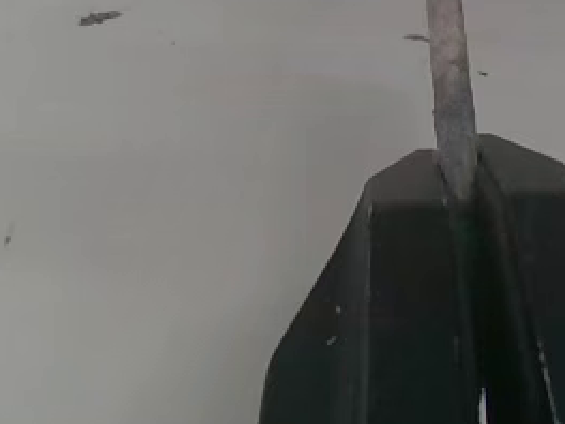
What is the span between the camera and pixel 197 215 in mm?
144

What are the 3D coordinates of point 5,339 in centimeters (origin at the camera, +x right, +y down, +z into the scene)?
(-4.1, 1.8, 13.5)

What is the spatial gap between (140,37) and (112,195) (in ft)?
0.109

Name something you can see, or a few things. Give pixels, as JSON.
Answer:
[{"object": "lace", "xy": [441, 58]}]

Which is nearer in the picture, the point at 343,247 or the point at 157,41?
the point at 343,247

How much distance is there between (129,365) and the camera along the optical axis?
0.133 meters

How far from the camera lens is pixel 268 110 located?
15.3cm

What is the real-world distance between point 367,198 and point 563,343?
0.96 inches

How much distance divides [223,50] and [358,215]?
0.285 feet

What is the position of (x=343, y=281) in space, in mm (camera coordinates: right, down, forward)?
(5, 6, 74)

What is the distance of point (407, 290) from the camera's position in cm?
6.7

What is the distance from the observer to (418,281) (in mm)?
68

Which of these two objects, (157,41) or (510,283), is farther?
(157,41)

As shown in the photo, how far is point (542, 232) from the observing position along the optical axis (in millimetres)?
72

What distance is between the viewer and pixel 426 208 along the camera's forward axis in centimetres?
7.6

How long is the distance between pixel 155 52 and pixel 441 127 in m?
0.080

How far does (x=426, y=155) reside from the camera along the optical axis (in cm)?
9.0
